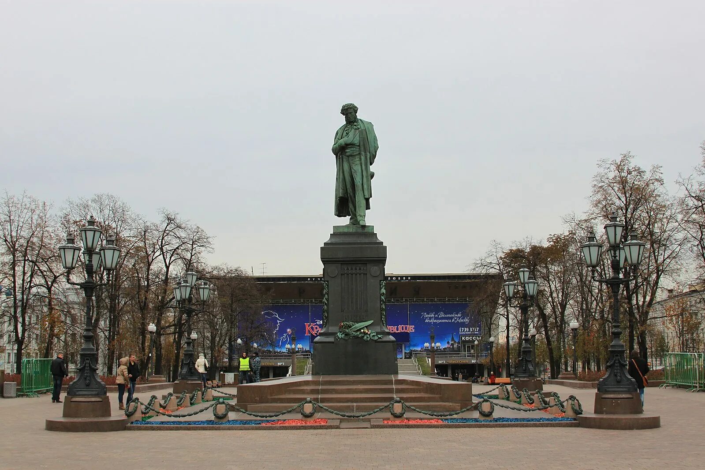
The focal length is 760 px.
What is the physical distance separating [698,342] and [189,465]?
47.6 metres

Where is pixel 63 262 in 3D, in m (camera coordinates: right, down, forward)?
(-6.85, 0.66, 18.08)

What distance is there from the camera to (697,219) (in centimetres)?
3609

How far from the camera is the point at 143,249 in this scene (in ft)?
141

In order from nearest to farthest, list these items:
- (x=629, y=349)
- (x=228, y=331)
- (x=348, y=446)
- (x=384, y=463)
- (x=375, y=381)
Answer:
1. (x=384, y=463)
2. (x=348, y=446)
3. (x=375, y=381)
4. (x=629, y=349)
5. (x=228, y=331)

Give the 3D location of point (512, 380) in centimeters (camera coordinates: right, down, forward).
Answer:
(583, 531, 2773)

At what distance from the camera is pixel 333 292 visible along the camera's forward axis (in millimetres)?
20859

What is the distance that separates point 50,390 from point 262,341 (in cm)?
3621

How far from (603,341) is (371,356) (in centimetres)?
2680

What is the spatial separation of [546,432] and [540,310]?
31.5 meters

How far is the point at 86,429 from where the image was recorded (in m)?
15.5

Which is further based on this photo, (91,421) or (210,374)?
(210,374)

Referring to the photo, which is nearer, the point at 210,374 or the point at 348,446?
the point at 348,446

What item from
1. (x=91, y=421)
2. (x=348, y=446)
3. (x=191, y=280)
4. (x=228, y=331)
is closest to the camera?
(x=348, y=446)

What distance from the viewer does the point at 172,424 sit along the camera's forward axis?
1611 centimetres

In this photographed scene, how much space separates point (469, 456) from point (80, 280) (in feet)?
124

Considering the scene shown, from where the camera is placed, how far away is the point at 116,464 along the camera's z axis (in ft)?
35.6

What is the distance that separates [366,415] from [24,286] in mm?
28476

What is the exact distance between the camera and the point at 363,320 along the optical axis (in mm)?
20625

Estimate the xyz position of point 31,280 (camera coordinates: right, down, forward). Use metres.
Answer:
(-16.22, 2.28, 38.50)

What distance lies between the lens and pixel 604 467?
403 inches

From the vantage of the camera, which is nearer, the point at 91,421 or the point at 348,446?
the point at 348,446

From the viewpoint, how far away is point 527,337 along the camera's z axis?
88.8 ft
